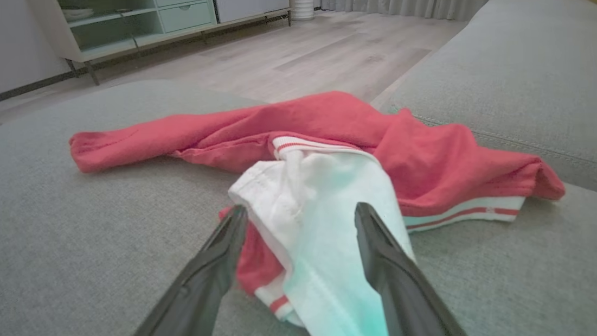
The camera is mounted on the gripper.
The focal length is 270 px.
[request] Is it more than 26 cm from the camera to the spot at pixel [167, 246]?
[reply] nope
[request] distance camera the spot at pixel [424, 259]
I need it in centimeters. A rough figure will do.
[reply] The spot at pixel [424, 259] sits about 14 cm away.
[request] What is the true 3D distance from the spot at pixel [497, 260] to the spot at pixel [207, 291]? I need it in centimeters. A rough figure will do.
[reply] Roughly 15 cm in a straight line.
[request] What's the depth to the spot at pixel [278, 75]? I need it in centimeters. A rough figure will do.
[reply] 161 cm or so.
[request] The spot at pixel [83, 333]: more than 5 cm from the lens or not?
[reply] yep
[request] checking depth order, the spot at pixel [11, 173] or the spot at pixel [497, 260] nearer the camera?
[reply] It's the spot at pixel [497, 260].
